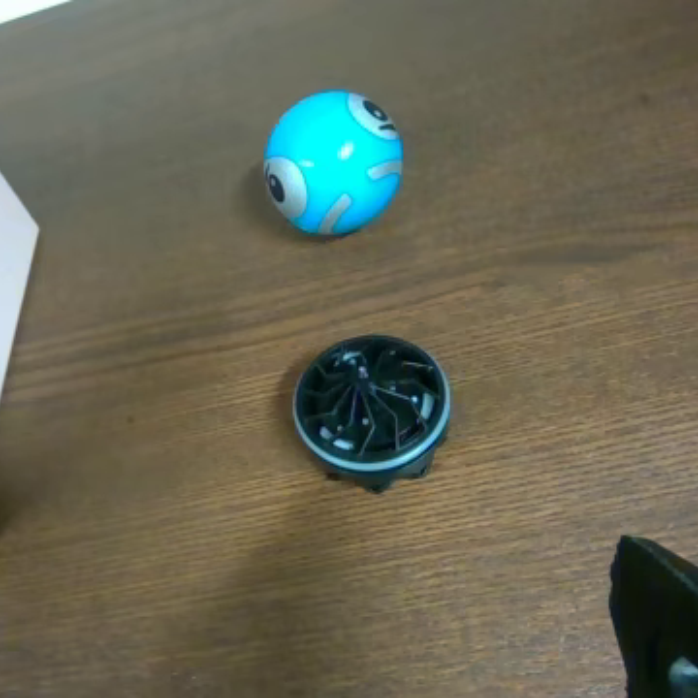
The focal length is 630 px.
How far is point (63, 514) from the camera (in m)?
0.24
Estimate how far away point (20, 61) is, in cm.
49.6
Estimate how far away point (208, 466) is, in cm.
23.8
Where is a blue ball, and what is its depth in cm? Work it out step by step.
Position in the image: (332, 163)
Endpoints: (283, 213), (383, 113)
Span in the image = √((383 - 283)² + (213 - 113)²) = 141 px
True span ≈ 5.7 cm
Depth = focal length · true span / span in the image = 630 · 5.7 / 141 = 25.5 cm
